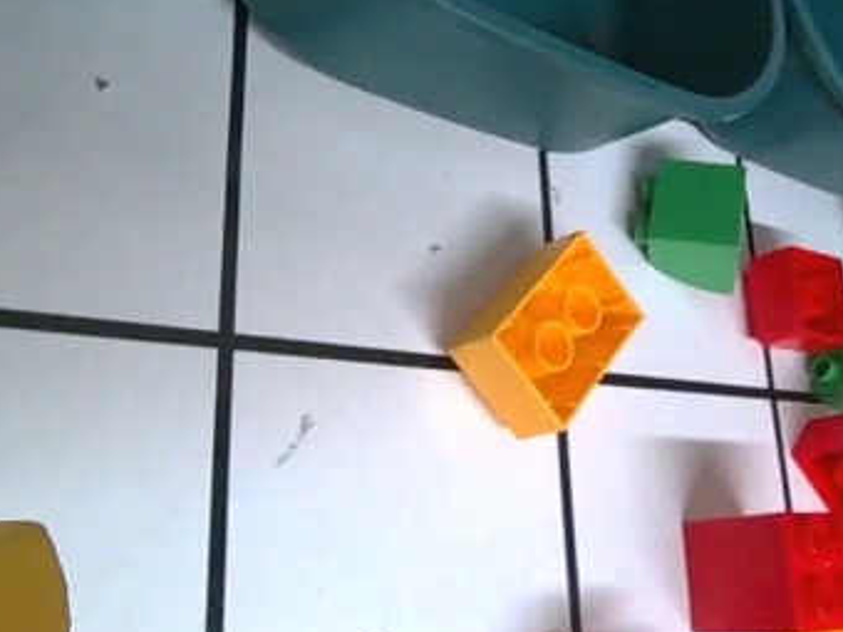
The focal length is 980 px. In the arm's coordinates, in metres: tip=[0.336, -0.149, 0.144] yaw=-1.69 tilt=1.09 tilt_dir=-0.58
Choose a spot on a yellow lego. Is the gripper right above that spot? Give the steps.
Yellow lego: pixel (544, 340)
Going straight down, the gripper lands at: (83, 626)
Error right in the image ≈ 0.099 m
Error up in the image ≈ 0.074 m
Image right, in the arm's axes = (cos(yaw), sin(yaw)) = (cos(-1.69), sin(-1.69)) = (-0.119, -0.993)
Image up, in the arm's axes = (-sin(yaw), cos(yaw)) = (0.993, -0.119)
Move = error right * image right + error up * image up = 0.099 * (-0.119, -0.993) + 0.074 * (0.993, -0.119) = (0.062, -0.107) m
Goal = tip + move = (0.336, -0.149) + (0.062, -0.107) = (0.398, -0.256) m
Distance to move = sqrt(0.062^2 + (-0.107)^2) = 0.124 m
Lined up (within 0.02 m)? 0.124 >= 0.02, so no
